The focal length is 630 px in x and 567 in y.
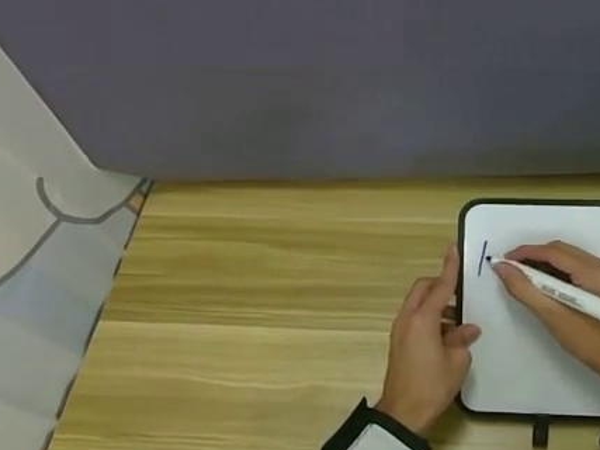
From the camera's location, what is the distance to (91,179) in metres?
0.678

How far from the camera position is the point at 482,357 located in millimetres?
525

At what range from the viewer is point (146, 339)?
0.672 m

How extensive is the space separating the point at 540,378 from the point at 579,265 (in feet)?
0.417

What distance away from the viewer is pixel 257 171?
72.2 cm

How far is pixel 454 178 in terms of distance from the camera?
671 mm

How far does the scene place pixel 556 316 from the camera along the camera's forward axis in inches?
17.54

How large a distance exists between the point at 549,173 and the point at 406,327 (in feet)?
0.972

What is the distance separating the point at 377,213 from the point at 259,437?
0.267 meters

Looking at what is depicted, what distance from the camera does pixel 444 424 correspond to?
538 millimetres

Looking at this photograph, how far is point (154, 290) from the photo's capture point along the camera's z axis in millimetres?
702

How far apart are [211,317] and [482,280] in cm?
28.4

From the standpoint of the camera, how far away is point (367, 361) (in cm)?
60.3

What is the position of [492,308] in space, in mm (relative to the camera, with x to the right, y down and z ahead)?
(161, 79, 518)

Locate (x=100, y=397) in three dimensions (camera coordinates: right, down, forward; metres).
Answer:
(-0.180, 0.177, 0.644)

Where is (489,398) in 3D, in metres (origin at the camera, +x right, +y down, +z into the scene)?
(0.160, 0.164, 0.522)
